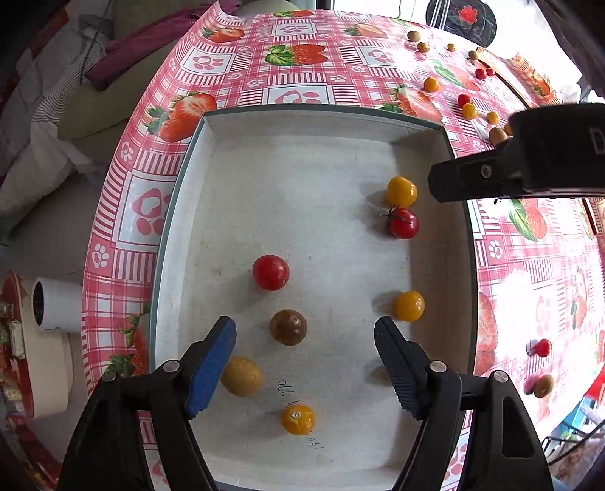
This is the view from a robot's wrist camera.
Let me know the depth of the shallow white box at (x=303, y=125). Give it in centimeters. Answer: Roughly 17.8 cm from the viewpoint.
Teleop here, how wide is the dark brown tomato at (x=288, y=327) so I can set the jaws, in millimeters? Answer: Looks like 23 mm.
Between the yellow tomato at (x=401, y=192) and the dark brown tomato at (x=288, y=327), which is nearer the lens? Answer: That would be the dark brown tomato.
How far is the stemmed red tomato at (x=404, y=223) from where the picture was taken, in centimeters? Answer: Depth: 14.8 cm.
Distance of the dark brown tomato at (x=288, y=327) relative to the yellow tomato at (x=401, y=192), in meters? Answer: Close to 0.119 m.
